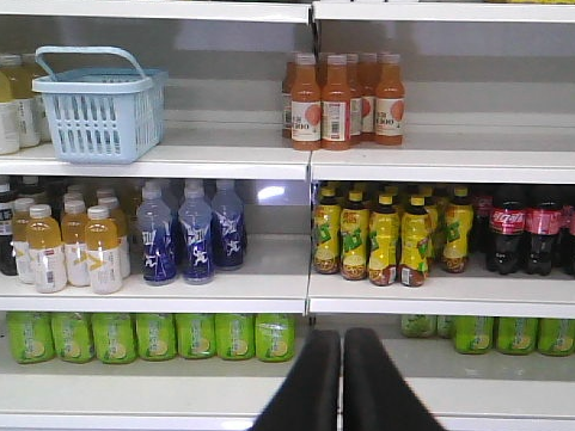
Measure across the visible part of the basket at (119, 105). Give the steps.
True size ≈ 20.4 cm
Endpoints: (42, 104), (162, 106)
Size in the image = √((162 − 42)² + (106 − 104)²) = 120 px
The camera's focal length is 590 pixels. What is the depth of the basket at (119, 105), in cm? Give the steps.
Depth = focal length × true size ÷ size in the image = 590 × 20.4 ÷ 120 = 100.3 cm
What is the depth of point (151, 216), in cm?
111.9
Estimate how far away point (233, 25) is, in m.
1.416
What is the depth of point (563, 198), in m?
1.358
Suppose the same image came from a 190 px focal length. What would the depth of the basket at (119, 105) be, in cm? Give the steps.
Depth = focal length × true size ÷ size in the image = 190 × 20.4 ÷ 120 = 32.3 cm
